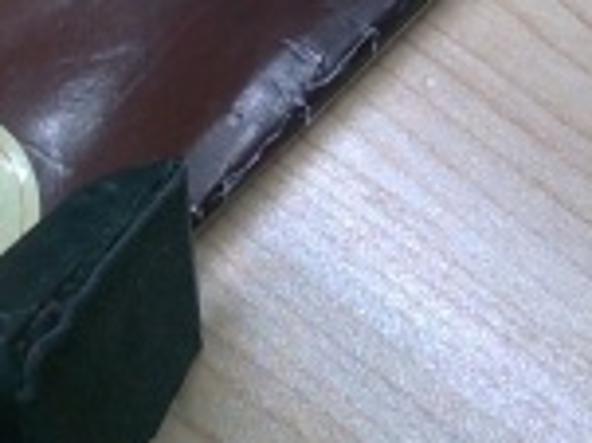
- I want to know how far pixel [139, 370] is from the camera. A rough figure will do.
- approximately 8 cm
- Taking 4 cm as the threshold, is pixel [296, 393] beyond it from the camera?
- yes
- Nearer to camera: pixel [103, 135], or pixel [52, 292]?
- pixel [52, 292]
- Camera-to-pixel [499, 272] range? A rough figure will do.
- approximately 10 cm
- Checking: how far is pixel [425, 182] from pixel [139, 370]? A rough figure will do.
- approximately 5 cm
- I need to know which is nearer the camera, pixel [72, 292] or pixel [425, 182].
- pixel [72, 292]
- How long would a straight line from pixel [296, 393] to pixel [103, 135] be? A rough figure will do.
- approximately 4 cm
